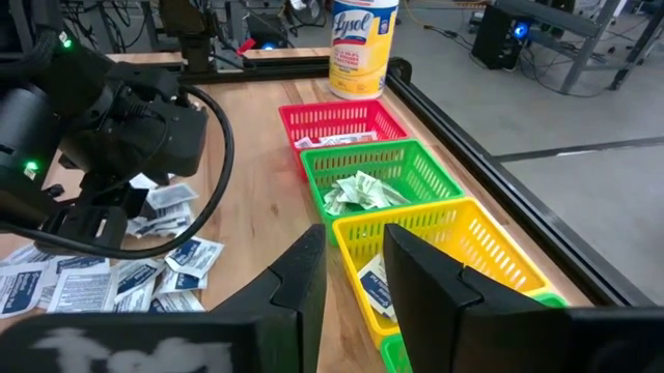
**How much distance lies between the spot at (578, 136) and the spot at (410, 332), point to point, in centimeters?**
290.2 centimetres.

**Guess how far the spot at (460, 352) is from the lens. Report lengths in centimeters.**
6.4 centimetres.

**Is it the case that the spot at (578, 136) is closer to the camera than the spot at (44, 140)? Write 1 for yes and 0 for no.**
0

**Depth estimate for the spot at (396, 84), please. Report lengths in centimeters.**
66.3 centimetres.

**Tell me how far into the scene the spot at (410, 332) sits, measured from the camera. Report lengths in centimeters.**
9.1 centimetres.

